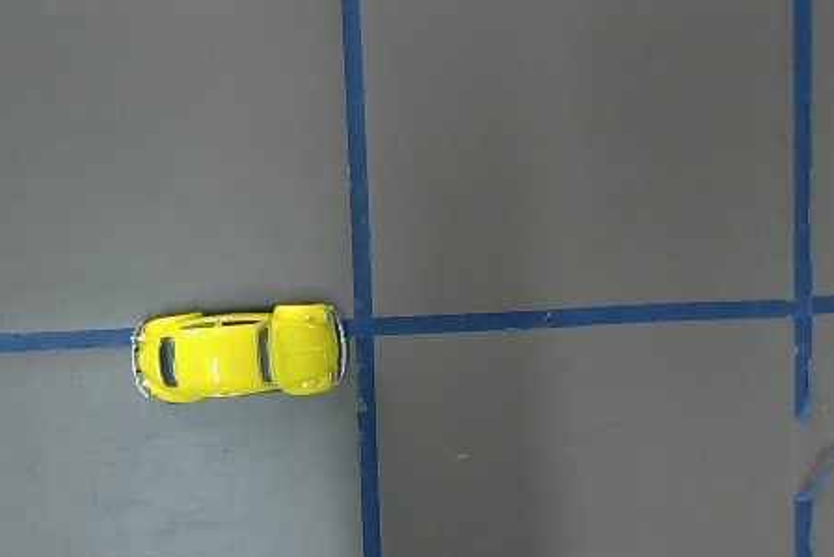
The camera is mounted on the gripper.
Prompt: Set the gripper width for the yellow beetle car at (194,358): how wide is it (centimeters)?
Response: around 4.2 cm

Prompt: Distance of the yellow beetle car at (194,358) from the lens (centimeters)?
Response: around 43.9 cm

